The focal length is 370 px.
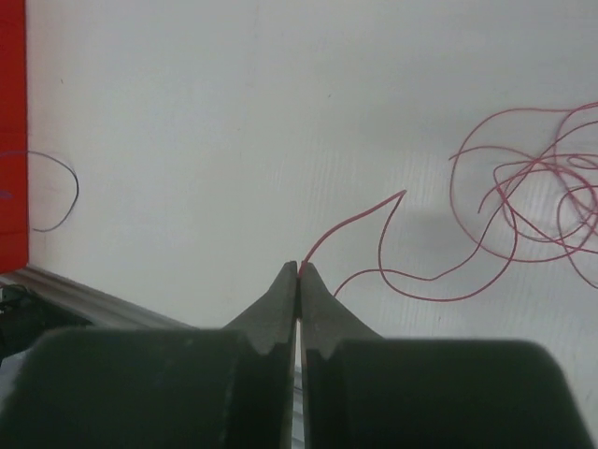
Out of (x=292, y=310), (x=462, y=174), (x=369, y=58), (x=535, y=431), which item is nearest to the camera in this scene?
(x=535, y=431)

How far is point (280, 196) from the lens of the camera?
359mm

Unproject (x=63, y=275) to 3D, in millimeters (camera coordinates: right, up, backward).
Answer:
(-346, -73, -521)

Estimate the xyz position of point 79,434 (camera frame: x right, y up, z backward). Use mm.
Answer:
(-18, -17, -29)

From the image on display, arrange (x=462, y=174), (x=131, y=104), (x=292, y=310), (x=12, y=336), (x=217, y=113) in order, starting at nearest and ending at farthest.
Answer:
(x=292, y=310), (x=462, y=174), (x=217, y=113), (x=131, y=104), (x=12, y=336)

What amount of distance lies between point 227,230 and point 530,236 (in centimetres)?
27.8

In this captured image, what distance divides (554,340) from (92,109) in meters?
0.550

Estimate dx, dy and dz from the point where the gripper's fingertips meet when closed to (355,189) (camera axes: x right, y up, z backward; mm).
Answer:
(48, 49, -175)

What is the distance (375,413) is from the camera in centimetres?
3.0

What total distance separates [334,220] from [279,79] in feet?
0.478

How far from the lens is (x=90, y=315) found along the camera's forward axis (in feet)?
1.647

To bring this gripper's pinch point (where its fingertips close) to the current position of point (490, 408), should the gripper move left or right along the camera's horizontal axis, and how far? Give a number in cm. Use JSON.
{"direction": "right", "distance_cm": 1.7}

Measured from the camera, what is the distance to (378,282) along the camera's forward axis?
12.72 inches

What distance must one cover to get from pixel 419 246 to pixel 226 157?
213 millimetres

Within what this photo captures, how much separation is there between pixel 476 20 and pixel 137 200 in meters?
0.394

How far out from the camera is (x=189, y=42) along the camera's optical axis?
394 mm

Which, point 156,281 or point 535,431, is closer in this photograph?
point 535,431

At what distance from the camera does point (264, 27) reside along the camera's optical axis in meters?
0.356

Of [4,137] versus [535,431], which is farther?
[4,137]

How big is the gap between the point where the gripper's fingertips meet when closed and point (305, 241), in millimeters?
203

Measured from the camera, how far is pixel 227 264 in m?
0.396

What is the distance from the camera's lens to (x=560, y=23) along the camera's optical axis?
25.4 centimetres

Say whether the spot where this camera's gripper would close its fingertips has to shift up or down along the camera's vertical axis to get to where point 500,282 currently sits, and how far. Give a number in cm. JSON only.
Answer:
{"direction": "down", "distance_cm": 2.7}

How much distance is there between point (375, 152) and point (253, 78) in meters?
0.149

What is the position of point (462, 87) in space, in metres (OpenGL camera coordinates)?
(0.124, 0.106, -0.282)

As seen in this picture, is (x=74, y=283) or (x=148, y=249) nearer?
(x=148, y=249)

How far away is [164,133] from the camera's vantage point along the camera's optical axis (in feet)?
1.372
